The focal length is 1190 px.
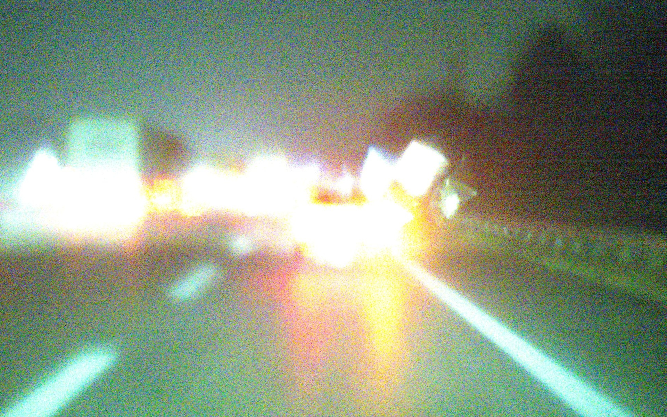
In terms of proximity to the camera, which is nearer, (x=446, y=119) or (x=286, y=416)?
(x=286, y=416)

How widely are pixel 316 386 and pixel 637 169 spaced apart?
2425 cm

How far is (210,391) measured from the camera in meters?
8.93

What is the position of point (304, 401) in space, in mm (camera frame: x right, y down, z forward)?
(-191, 1380, 8404)

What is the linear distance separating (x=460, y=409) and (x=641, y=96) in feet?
79.6

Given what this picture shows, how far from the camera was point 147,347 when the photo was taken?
37.4ft

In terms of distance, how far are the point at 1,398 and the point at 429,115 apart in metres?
58.5

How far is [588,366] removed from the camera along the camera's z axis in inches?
401

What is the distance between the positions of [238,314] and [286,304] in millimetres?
1085

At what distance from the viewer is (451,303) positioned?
1607cm

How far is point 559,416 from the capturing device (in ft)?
26.2

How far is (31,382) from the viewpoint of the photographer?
921 centimetres

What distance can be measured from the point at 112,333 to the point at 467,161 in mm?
54840

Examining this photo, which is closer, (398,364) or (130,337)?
(398,364)

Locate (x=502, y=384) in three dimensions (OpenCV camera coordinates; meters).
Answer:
(1.35, 1.41, 9.35)

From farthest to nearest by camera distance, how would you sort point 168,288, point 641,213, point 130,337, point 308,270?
point 641,213
point 308,270
point 168,288
point 130,337

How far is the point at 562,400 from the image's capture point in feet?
28.5

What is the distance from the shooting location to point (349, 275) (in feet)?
65.4

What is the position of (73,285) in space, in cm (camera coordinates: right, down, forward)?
(-375, 117, 1734)

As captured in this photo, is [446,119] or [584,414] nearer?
[584,414]

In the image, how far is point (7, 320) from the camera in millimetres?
13599

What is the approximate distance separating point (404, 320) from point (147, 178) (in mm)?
30686

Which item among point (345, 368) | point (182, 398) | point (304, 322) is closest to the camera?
point (182, 398)
